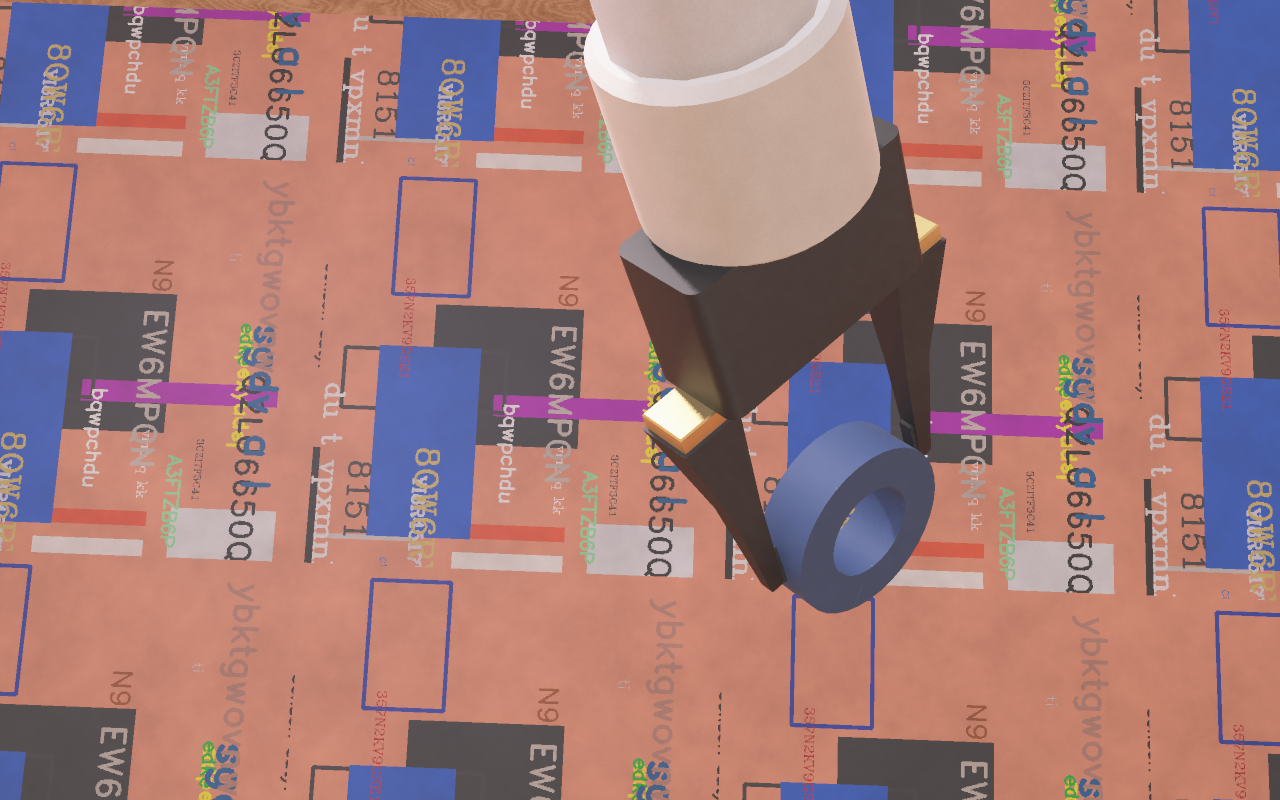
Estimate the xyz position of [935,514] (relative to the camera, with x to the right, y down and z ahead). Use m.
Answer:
(0.259, 0.100, 1.372)

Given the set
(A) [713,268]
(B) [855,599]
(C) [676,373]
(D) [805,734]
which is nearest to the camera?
(A) [713,268]

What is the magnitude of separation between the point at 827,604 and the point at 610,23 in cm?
21.9

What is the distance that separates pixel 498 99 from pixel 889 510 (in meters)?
1.01

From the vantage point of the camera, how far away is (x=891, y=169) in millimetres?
411

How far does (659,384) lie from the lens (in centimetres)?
139.4

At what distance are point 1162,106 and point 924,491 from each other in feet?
3.48

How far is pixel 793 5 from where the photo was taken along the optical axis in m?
0.35

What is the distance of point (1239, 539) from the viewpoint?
4.489 ft

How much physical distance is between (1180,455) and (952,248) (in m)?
0.27

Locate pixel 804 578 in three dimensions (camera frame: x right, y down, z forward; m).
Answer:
(0.051, 0.055, 0.483)

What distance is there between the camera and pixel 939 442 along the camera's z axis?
138.4cm

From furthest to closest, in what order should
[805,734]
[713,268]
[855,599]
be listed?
[805,734] → [855,599] → [713,268]

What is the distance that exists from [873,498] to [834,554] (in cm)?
2.3

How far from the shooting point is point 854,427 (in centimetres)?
49.2

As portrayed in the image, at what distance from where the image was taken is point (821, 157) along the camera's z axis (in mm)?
367

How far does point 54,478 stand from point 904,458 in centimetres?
107.0

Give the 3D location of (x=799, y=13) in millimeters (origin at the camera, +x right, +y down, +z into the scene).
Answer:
(36, -87, 351)

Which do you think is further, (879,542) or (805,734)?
(805,734)

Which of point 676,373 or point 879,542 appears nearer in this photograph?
point 676,373

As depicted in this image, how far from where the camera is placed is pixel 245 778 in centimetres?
132.6

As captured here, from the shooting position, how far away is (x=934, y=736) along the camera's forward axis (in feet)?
4.38

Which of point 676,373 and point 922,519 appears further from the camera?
point 922,519
